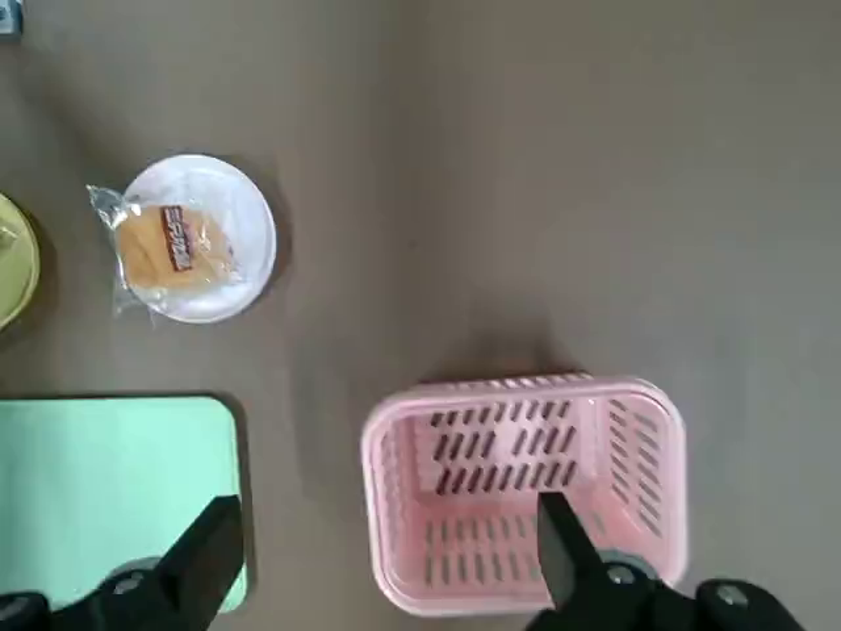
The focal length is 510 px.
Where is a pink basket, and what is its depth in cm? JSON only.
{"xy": [460, 456], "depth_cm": 59.3}
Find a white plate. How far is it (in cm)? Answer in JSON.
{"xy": [203, 180], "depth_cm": 56.9}
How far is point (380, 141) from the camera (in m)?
0.559
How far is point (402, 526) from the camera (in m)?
0.529
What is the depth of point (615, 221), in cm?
55.6
